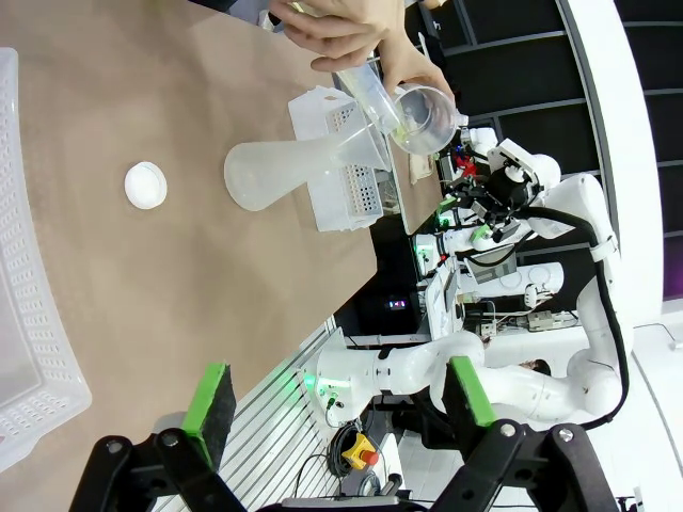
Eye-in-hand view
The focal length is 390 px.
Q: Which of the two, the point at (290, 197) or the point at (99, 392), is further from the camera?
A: The point at (290, 197).
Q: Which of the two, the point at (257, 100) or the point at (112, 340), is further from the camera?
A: The point at (257, 100).
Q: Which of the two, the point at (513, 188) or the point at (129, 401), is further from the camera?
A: The point at (513, 188).
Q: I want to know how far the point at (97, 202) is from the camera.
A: ~0.338 meters.
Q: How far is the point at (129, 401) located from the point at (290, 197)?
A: ~0.450 meters.
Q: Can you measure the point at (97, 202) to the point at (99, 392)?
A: ~0.191 meters.
